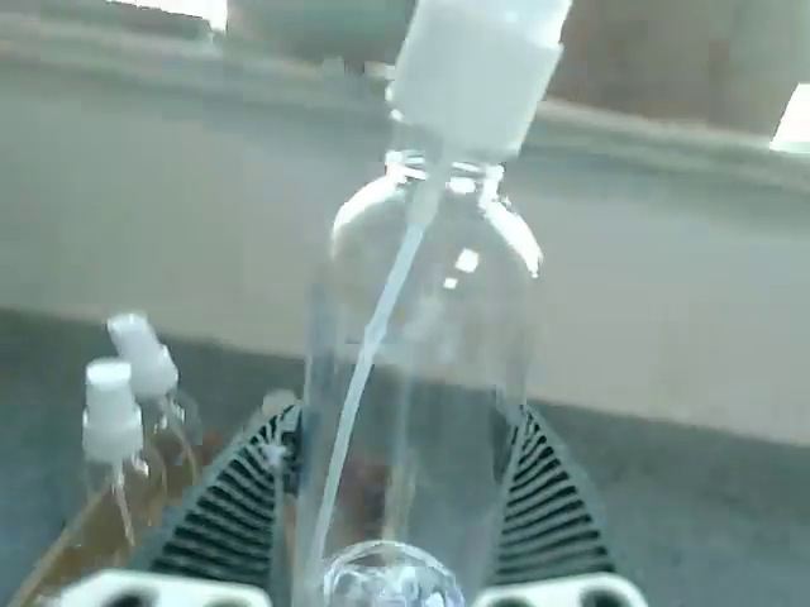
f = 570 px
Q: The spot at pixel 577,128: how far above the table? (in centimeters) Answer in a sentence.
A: Its height is 25.3 cm.
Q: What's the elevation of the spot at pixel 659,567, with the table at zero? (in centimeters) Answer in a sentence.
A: Its height is 0.0 cm.
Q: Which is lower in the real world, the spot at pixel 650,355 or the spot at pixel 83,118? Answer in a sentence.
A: It's the spot at pixel 650,355.
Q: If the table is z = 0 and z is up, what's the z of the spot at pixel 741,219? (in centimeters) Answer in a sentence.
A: It's 20.6 cm up.
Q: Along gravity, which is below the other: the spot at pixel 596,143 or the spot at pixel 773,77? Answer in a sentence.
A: The spot at pixel 596,143 is lower.
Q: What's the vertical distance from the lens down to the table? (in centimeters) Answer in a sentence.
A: The camera is at 27.9 cm.
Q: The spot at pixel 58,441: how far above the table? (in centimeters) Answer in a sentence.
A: It's 0.0 cm up.
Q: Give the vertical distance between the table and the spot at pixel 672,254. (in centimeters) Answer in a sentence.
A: Its height is 16.8 cm.
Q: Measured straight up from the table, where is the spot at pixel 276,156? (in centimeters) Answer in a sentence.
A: It's 18.8 cm up.
